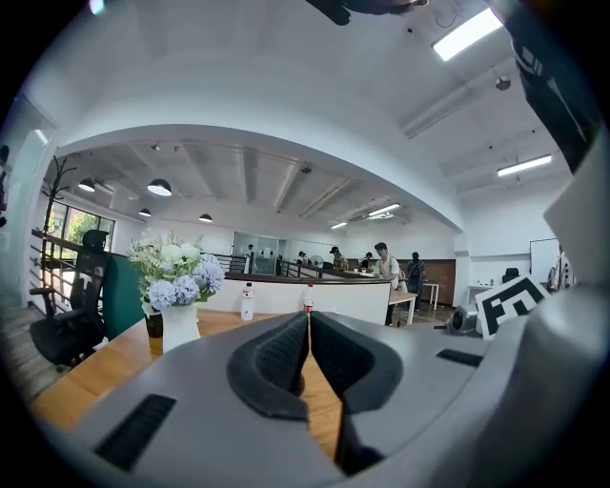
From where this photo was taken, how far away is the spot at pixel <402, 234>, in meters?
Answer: ~4.44 m
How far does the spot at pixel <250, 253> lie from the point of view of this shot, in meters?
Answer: ~5.53 m
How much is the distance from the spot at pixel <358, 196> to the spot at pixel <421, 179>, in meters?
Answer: ~2.63 m
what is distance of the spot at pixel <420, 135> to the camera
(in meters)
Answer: ~1.81 m
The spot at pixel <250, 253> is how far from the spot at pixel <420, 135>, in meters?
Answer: ~6.11 m
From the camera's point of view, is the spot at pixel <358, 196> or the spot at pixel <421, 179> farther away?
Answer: The spot at pixel <358, 196>
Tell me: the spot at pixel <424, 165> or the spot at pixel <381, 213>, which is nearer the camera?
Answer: The spot at pixel <424, 165>
